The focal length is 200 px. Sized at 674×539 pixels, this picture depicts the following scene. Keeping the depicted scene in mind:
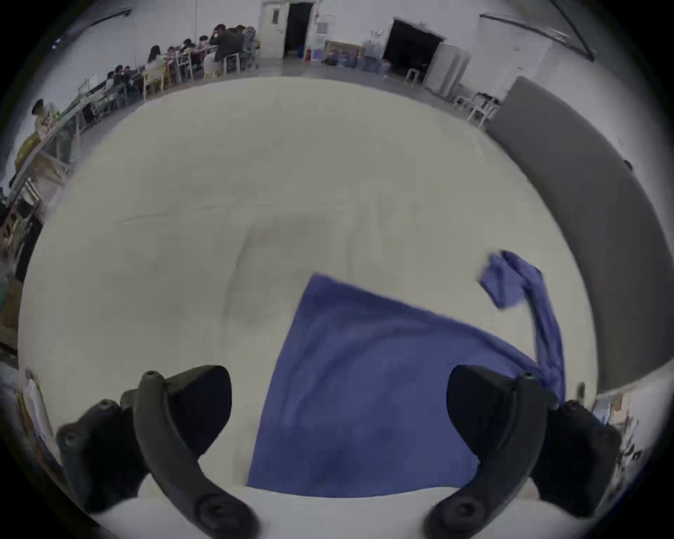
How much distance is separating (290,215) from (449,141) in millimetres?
597

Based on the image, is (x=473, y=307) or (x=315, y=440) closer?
(x=315, y=440)

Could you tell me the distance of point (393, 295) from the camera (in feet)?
0.694

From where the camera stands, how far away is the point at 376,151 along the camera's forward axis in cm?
34.5

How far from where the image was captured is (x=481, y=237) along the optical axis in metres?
0.291

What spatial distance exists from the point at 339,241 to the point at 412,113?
2.270 feet

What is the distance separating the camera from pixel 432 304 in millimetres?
215

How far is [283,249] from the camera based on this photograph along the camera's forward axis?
0.697 ft

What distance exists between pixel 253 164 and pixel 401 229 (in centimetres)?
24.7

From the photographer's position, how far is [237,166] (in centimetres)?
26.3

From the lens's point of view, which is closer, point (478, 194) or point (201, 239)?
point (201, 239)

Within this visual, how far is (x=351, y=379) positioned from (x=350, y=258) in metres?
0.127

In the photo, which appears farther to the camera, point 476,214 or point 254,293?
point 476,214

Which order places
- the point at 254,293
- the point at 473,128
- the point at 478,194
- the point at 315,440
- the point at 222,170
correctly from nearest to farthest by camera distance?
1. the point at 315,440
2. the point at 254,293
3. the point at 222,170
4. the point at 478,194
5. the point at 473,128

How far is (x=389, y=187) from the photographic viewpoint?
0.295 meters

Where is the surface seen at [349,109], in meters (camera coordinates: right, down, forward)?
(0.034, -0.452, 0.444)

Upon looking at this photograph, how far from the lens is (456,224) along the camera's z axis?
0.289 metres

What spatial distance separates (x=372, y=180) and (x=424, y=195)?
0.095 metres

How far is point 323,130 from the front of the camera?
1.161ft

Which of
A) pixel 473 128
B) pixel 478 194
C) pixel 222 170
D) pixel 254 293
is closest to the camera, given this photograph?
pixel 254 293

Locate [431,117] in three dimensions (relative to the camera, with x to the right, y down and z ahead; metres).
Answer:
(0.379, -0.618, 0.593)

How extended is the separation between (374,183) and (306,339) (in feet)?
0.820

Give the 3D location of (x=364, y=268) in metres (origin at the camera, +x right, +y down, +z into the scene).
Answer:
(0.030, -0.002, 0.220)
